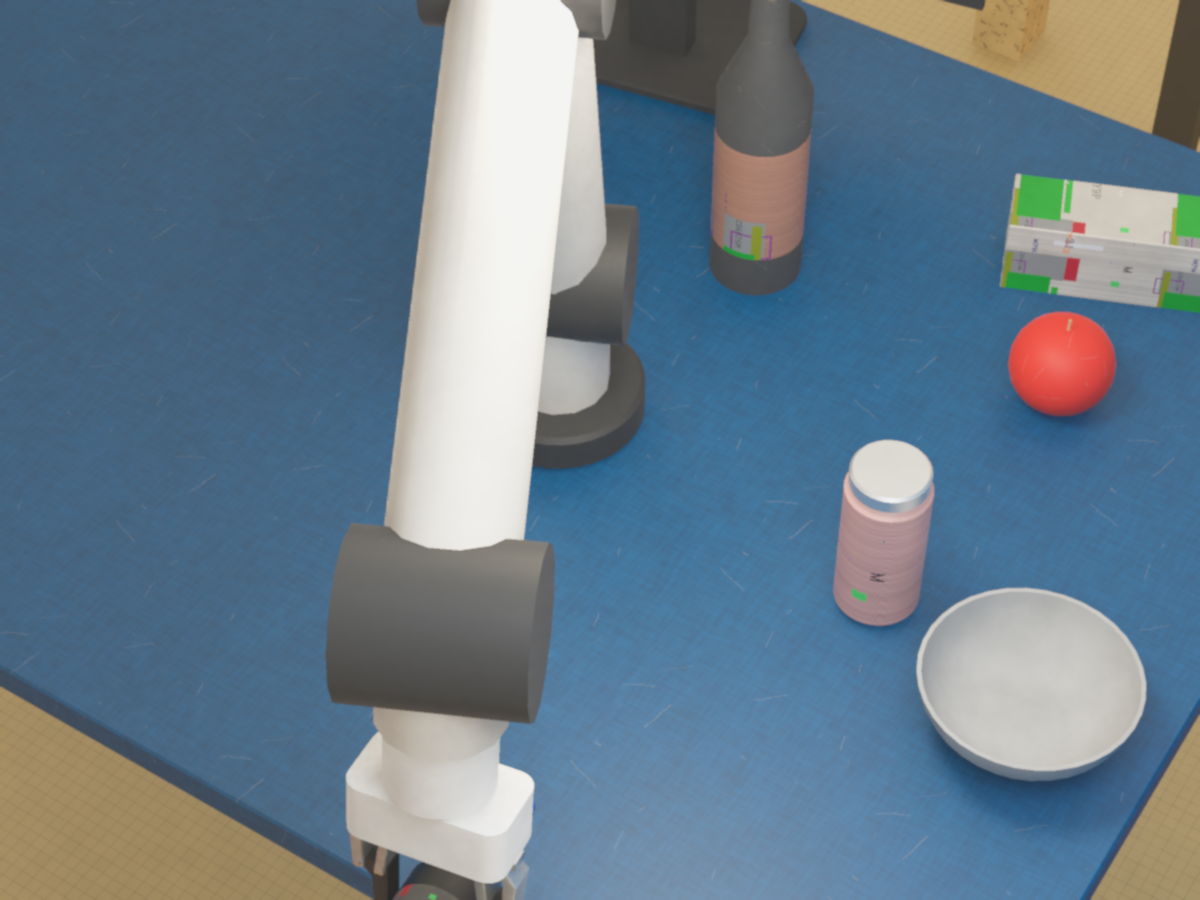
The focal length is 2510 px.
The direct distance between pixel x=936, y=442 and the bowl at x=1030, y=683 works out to 0.24 metres.
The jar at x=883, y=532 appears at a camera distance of 1.75 metres.
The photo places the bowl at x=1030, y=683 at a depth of 1.79 metres.
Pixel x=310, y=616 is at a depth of 1.84 metres.
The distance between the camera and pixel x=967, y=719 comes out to 1.77 metres.
